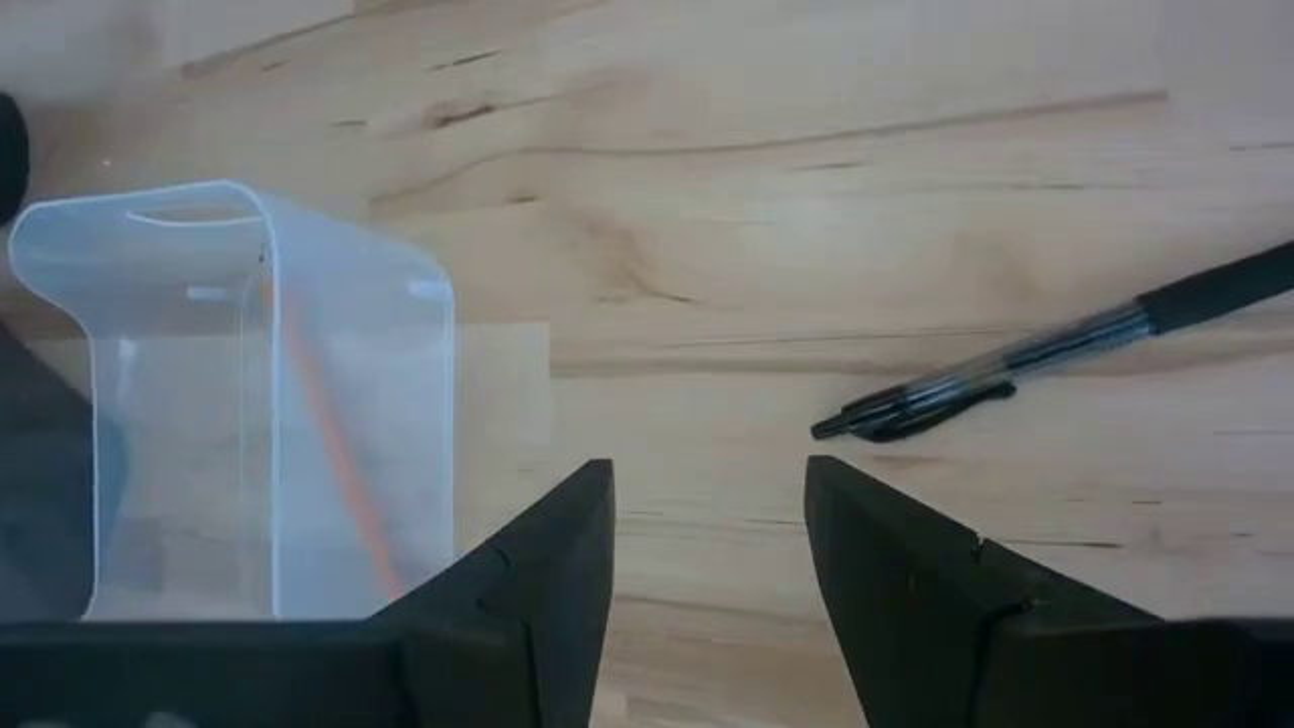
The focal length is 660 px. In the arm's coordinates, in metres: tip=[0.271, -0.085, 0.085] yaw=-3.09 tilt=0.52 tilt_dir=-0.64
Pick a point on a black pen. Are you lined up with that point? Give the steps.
Black pen: pixel (896, 413)
Going straight down, the gripper lands at: (817, 418)
Error right in the picture ≈ 0.023 m
Error up in the picture ≈ 0.003 m
Picture right, in the arm's axes = (cos(yaw), sin(yaw)) = (cos(-3.09), sin(-3.09)) = (-0.999, -0.052)
Picture up, in the arm's axes = (-sin(yaw), cos(yaw)) = (0.052, -0.999)
Move = error right · picture right + error up · picture up = 0.023 · (-0.999, -0.052) + 0.003 · (0.052, -0.999) = (-0.023, -0.004) m
Goal = tip + move = (0.271, -0.085) + (-0.023, -0.004) = (0.248, -0.089) m
Length of the move = √((-0.023)² + (-0.004)²) = 0.023 m
Lined up (within 0.02 m)? 0.023 ≥ 0.02, so no
